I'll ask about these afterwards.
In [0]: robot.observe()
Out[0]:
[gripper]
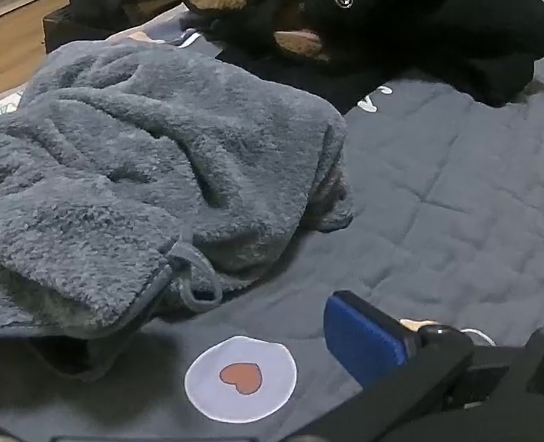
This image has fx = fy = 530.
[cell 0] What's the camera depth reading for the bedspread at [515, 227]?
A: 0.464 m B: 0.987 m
A
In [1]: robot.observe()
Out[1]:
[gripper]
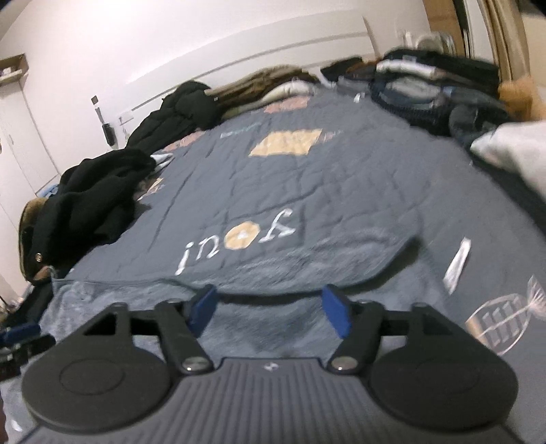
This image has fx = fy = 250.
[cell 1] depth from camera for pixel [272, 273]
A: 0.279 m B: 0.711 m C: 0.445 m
A
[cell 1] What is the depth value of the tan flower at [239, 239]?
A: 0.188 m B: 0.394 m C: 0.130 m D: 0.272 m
B
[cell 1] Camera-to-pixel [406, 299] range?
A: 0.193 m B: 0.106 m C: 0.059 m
A
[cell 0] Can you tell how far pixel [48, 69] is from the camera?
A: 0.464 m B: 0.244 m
A
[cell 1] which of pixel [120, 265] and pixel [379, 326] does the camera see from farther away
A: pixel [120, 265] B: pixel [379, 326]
A
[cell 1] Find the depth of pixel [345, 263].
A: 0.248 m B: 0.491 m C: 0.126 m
A
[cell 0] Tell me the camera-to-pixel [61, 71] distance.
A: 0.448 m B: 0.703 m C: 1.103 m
A
